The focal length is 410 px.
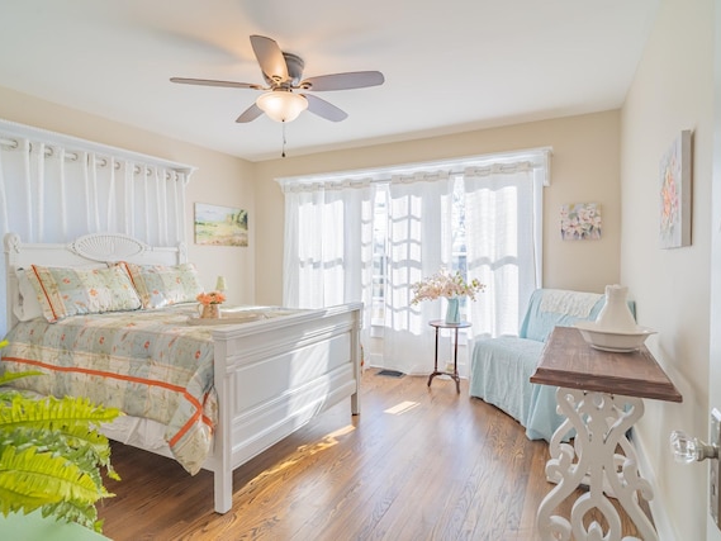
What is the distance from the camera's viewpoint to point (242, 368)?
204cm

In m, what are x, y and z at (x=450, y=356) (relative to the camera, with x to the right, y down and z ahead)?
(0.92, 0.89, 4.22)

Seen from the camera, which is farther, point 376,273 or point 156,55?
point 376,273

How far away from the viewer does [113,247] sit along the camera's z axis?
11.5ft

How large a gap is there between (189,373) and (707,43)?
2.45m

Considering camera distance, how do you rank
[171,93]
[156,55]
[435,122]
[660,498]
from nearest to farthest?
1. [660,498]
2. [156,55]
3. [171,93]
4. [435,122]

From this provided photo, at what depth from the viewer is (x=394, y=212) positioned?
14.3 feet

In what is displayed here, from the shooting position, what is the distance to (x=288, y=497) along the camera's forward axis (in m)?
2.06

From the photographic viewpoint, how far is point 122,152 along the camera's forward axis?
3549 mm

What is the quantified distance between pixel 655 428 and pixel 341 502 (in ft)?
5.37

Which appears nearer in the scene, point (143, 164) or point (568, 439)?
point (568, 439)

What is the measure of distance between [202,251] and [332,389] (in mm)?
2551

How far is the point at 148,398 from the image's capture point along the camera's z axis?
2.08m

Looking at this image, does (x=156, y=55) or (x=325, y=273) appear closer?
(x=156, y=55)

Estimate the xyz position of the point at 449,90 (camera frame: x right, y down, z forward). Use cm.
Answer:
(66, -135, 308)

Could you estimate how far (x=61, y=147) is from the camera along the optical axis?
10.5ft

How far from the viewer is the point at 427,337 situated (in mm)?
4217

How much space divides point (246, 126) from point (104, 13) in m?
1.80

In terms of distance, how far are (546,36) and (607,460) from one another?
221cm

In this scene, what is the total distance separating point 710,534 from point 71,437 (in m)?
1.12

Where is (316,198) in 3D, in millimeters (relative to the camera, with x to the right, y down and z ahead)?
(-528, -850, 4774)

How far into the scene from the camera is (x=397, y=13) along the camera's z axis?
2115 millimetres

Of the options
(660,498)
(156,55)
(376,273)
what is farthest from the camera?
(376,273)
